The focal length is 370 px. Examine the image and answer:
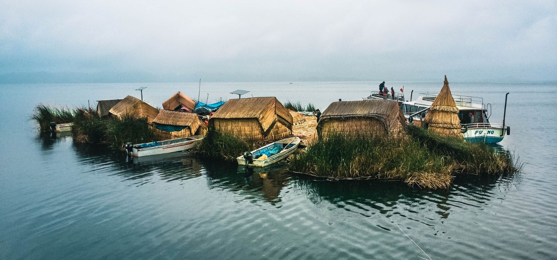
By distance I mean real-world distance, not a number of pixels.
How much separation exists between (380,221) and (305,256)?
346cm

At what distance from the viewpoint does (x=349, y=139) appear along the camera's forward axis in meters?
17.1

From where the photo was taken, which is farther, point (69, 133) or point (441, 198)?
point (69, 133)

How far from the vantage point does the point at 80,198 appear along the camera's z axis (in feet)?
50.2

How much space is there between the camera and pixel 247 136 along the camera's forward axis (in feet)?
74.3

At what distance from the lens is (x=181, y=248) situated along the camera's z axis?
1062 centimetres

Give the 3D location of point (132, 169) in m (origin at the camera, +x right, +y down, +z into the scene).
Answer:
(-8.14, 2.19, 20.55)

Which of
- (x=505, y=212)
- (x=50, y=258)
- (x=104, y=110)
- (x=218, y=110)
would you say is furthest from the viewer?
(x=104, y=110)

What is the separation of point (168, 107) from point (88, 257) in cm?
2625

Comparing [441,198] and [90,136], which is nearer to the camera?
[441,198]

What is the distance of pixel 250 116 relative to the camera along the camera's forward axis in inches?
881

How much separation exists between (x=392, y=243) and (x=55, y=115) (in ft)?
123

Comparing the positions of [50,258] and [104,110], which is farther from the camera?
[104,110]

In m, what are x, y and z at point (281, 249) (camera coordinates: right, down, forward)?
(0.08, 3.39, 10.41)

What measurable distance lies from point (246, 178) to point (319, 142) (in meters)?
4.01

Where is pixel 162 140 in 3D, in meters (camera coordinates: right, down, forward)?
(-8.32, 0.76, 26.47)

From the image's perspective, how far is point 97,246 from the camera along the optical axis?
35.7 ft

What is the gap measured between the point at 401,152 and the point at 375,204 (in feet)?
12.0

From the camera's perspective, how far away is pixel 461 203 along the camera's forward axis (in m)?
13.8

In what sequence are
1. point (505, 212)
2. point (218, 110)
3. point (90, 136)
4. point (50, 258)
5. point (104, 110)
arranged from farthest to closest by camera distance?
point (104, 110) → point (90, 136) → point (218, 110) → point (505, 212) → point (50, 258)

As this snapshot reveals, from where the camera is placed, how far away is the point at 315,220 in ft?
41.1

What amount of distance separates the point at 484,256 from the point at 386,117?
10499mm

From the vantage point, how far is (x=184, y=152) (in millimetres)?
24578
